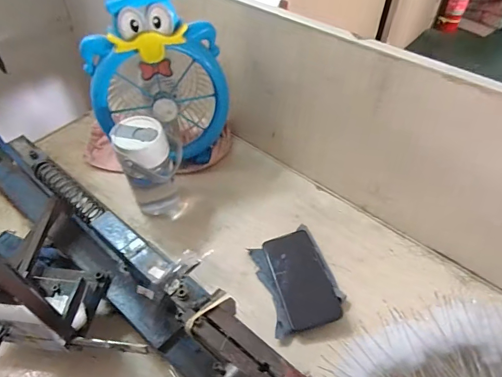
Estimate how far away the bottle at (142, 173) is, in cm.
61.8
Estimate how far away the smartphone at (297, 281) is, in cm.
56.6
